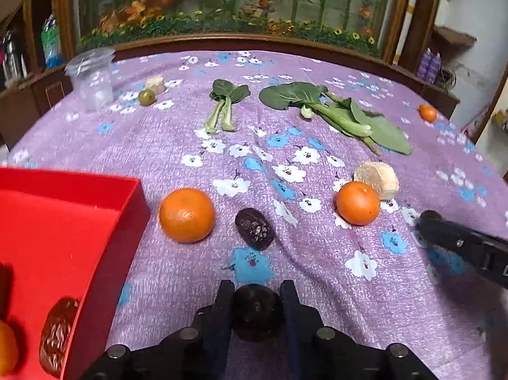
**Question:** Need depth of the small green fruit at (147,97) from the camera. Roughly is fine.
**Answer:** 26 centimeters

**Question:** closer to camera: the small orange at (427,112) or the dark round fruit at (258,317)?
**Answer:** the dark round fruit

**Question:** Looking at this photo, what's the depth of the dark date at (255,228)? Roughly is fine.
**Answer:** 14 centimeters

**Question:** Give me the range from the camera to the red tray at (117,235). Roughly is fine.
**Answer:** 11 centimeters

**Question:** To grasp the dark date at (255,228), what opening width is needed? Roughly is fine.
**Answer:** 2 centimeters

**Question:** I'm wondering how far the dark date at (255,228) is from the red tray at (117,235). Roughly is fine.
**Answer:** 8 centimeters

